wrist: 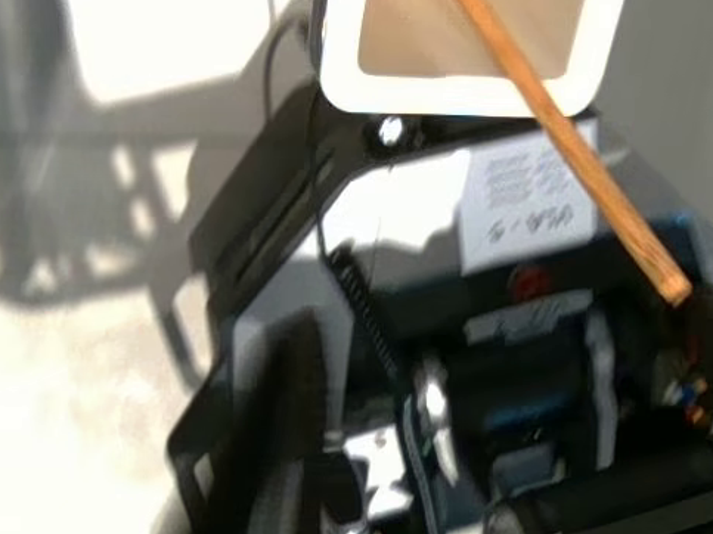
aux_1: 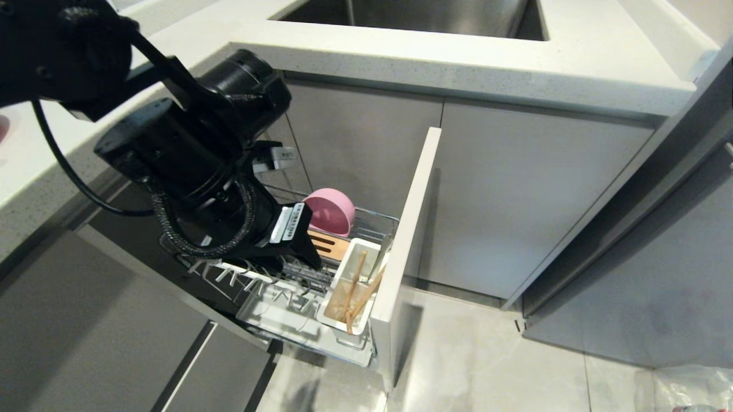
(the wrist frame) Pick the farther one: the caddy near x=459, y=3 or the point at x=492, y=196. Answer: the point at x=492, y=196
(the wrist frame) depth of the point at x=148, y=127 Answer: roughly 86.9 cm
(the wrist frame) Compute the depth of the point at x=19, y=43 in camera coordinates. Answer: roughly 82.3 cm
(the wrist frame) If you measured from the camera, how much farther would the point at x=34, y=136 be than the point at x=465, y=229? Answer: roughly 18.3 cm
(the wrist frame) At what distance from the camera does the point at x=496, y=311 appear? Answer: roughly 72.4 cm
